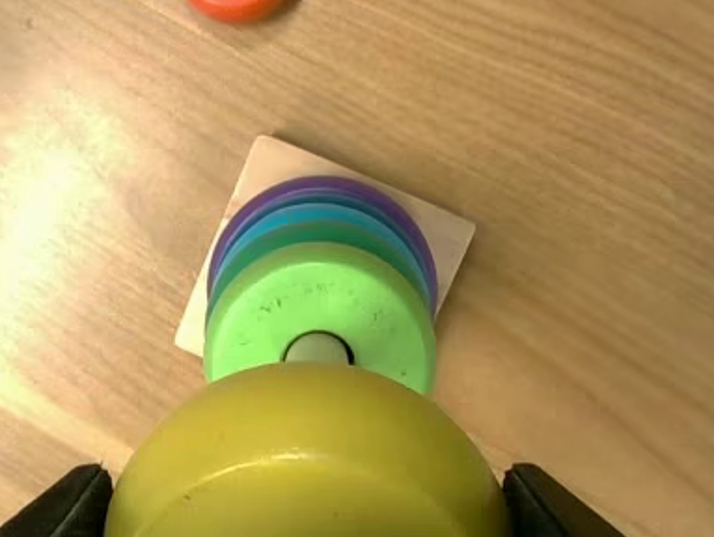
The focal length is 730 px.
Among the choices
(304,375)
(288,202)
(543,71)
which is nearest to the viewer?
(304,375)

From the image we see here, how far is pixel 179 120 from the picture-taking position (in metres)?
0.269

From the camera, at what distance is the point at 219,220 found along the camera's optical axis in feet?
0.903

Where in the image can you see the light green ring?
(317, 297)

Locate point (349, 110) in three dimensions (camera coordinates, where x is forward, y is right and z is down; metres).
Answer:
(0.270, -0.003, -0.059)

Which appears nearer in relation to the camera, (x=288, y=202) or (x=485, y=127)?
(x=288, y=202)

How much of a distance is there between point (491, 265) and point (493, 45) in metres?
0.082

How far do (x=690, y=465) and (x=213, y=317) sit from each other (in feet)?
0.713

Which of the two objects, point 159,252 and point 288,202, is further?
point 159,252

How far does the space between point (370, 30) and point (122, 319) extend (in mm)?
146

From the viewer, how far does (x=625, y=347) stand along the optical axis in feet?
0.936

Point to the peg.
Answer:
(317, 347)

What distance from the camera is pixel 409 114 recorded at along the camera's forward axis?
0.270 meters

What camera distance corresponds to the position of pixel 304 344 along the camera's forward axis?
0.509ft

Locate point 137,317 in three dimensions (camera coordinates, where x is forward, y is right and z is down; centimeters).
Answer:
(28.0, -8.7, 1.9)

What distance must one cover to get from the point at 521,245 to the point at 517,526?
0.646ft

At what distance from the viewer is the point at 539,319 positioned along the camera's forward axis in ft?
0.929

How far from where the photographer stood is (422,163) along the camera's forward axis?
273 mm

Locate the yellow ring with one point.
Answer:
[312, 435]

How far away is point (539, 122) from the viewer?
0.272 meters
